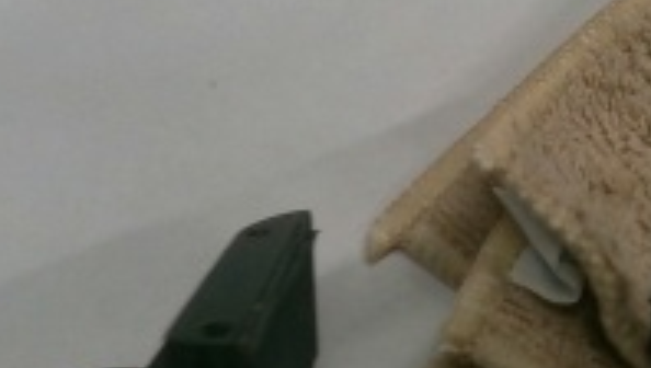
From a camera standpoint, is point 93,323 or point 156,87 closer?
point 93,323

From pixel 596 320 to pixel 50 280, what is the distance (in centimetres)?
8.3

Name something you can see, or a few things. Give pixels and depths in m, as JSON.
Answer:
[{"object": "small white tag", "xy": [537, 271], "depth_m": 0.097}]

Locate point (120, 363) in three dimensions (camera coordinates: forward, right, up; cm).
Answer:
(11.2, -3.1, -2.8)

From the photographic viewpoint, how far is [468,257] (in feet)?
0.406

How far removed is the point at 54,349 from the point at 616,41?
115 mm

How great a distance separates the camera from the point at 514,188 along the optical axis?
0.096 meters

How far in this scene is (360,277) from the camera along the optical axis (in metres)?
0.125

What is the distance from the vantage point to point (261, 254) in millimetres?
85

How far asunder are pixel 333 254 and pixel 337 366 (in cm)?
2.0

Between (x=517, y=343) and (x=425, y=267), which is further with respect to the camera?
(x=425, y=267)

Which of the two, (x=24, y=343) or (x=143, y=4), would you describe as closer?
(x=24, y=343)

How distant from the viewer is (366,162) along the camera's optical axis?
0.449 feet

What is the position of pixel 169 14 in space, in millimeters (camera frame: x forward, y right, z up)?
(146, -30, 33)

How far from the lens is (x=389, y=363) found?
0.388 feet

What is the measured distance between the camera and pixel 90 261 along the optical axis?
11.9 centimetres

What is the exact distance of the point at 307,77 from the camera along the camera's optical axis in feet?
0.473

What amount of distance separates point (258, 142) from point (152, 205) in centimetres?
2.2
